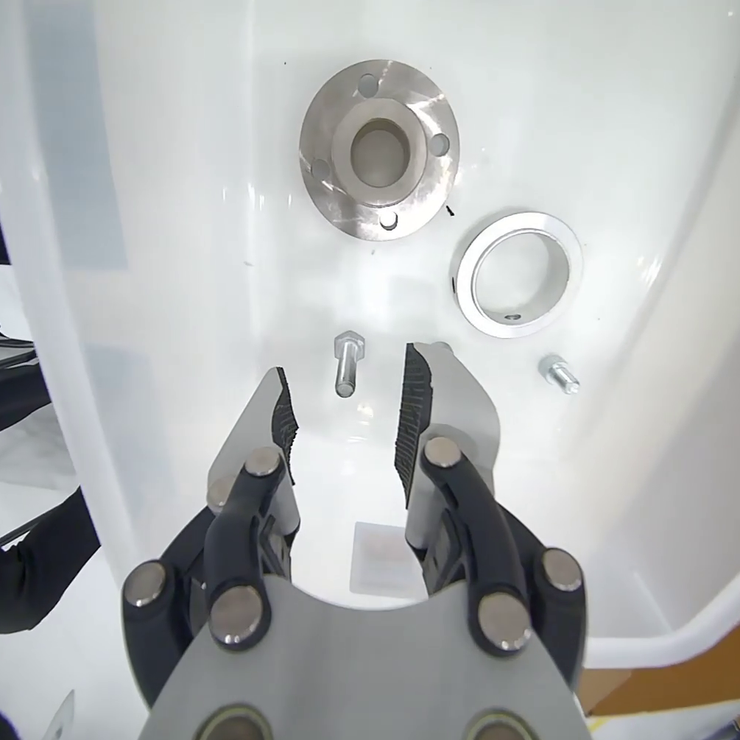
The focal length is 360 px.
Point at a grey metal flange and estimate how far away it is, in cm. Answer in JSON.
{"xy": [380, 150], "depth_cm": 11.0}
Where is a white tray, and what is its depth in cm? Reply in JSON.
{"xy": [658, 411], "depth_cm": 17.8}
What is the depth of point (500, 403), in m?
0.179
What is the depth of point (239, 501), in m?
0.078
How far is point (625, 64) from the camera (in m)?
0.109
